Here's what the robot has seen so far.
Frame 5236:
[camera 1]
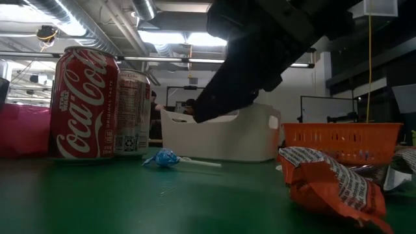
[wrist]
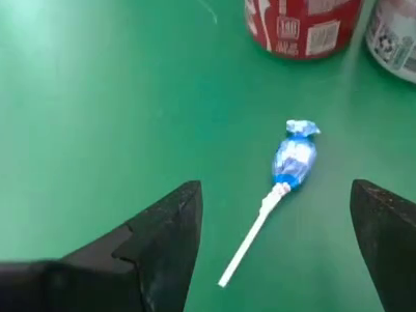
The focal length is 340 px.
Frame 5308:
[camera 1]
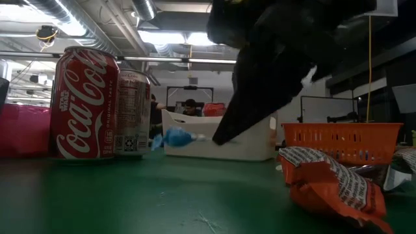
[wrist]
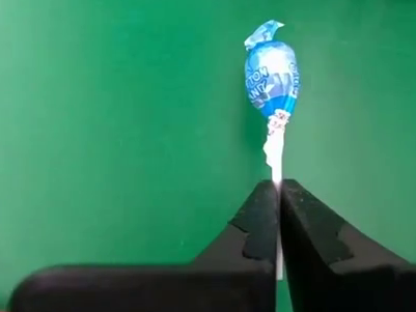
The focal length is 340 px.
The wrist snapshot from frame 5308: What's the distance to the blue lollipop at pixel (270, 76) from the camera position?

around 0.104 m

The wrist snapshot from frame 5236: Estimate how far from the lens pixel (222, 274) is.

around 0.155 m

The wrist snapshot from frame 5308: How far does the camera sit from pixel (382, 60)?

around 0.147 m

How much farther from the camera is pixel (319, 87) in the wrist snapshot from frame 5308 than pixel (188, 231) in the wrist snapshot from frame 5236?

0.058 m

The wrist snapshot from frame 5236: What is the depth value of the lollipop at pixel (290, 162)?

around 0.156 m

